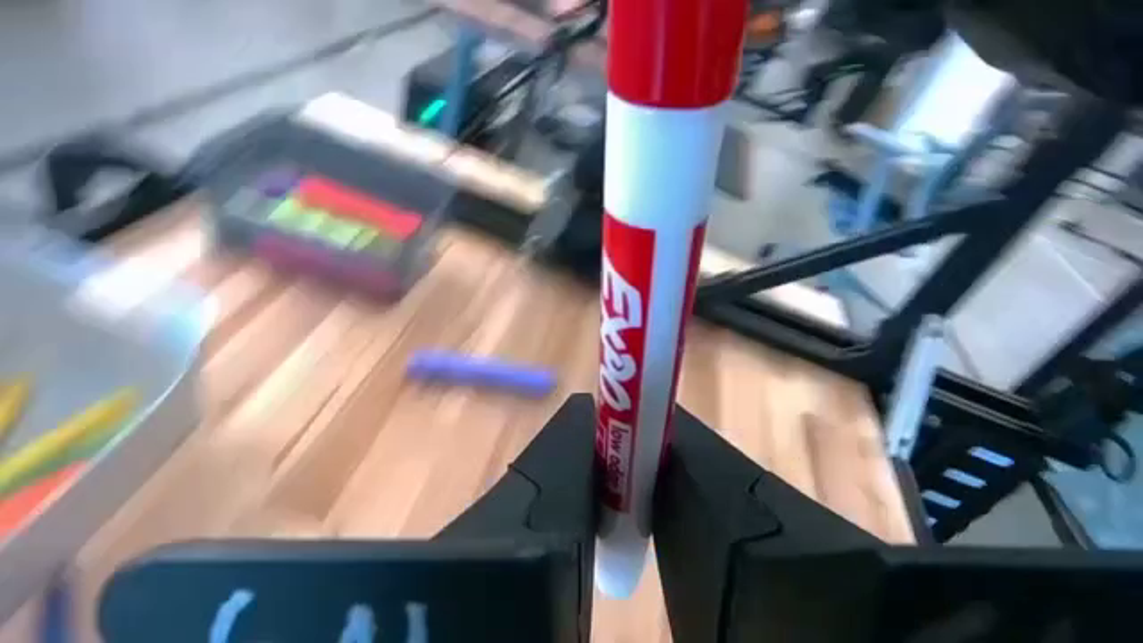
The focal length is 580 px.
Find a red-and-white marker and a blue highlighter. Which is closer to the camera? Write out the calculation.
Red-and-white marker: pixel (675, 36), depth ≈ 4.8 cm
Blue highlighter: pixel (447, 367), depth ≈ 47.4 cm
Comparison: 4.8 < 47.4
Answer: red-and-white marker
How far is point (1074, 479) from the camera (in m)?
2.218
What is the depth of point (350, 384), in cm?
43.7
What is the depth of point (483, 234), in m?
0.654
